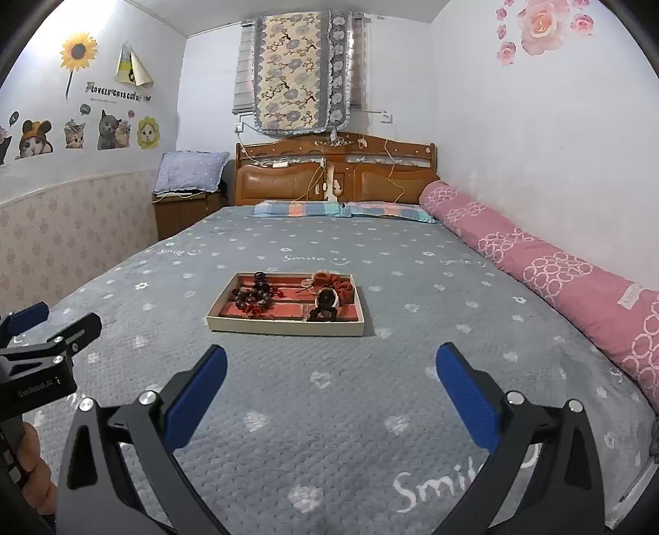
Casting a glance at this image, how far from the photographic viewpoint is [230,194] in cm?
213.2

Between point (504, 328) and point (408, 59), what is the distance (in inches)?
96.97

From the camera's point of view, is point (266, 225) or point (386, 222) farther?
point (386, 222)

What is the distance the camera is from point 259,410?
323mm

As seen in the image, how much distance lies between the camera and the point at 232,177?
82.80 inches

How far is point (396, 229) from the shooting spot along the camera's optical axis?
4.669 feet

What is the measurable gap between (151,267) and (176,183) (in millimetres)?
1403

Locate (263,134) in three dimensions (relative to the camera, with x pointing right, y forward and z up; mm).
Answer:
(-607, 2022, 1234)

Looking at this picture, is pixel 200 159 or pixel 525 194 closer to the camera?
pixel 525 194

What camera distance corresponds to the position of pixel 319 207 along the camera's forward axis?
1.715 m

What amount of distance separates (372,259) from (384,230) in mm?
502

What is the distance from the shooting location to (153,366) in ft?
1.201

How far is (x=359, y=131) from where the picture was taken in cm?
199.1

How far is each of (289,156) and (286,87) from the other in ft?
2.149

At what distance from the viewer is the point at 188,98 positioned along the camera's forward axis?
72.58 inches

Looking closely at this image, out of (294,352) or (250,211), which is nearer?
(294,352)

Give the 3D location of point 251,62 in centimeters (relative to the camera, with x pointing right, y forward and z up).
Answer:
(-73.1, 168.3, 193.5)
